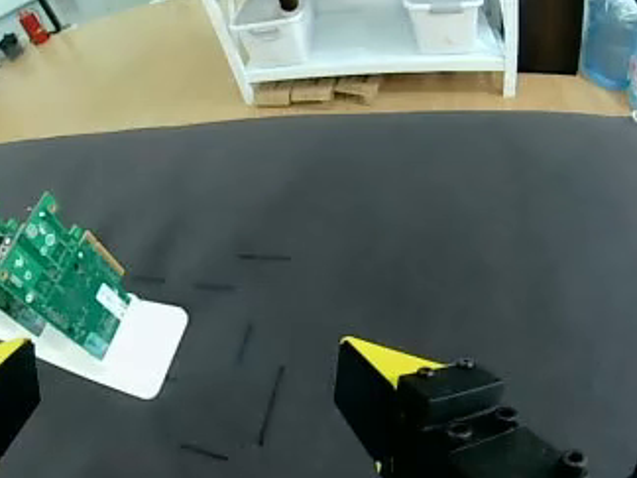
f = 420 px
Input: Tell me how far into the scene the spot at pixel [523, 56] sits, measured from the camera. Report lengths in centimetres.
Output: Close to 143.1 cm.
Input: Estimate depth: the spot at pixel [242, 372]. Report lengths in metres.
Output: 0.279 m or so.
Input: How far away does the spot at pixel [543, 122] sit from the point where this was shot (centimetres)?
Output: About 36.5 cm.
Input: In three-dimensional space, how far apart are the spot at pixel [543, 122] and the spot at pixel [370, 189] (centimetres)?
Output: ~20.0 cm
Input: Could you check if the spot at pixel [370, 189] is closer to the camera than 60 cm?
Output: Yes
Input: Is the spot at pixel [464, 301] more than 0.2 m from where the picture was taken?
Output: Yes
